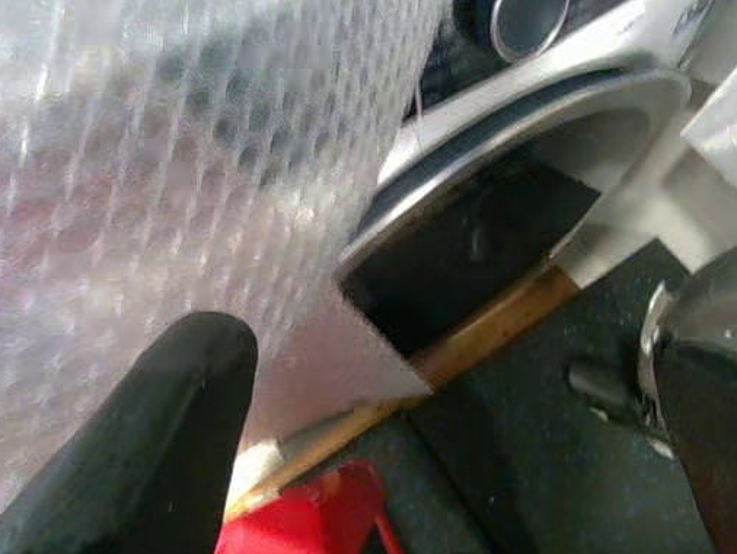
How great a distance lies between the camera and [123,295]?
134 mm

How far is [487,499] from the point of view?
0.743 metres

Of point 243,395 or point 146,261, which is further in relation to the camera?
point 146,261

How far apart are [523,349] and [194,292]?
711mm

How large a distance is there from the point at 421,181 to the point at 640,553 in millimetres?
612

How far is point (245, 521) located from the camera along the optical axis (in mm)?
324

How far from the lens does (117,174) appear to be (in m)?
0.120

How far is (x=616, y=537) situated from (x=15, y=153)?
0.785 metres

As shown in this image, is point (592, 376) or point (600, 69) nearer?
point (600, 69)

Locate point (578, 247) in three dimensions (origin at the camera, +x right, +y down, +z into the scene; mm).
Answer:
(316, -45, 872)

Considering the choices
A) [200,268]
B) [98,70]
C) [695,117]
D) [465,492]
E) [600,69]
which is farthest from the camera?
[465,492]

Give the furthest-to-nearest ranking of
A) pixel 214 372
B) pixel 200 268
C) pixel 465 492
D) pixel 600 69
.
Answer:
pixel 465 492 > pixel 600 69 > pixel 200 268 > pixel 214 372

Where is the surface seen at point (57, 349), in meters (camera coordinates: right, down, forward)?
(-0.065, 0.015, 0.128)

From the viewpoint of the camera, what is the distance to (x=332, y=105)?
17.9 centimetres

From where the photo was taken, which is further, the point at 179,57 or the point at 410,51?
the point at 410,51

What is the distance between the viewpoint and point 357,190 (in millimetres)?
218

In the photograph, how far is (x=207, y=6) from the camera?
12.1cm

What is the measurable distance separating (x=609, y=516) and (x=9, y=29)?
793 millimetres

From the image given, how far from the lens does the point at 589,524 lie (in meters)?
0.721

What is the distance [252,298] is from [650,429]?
689 millimetres

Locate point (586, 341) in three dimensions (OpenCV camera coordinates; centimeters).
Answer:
(29.9, 8.9, 80.2)

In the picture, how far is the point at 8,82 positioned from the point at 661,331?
517 mm

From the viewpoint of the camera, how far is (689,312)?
0.454 m
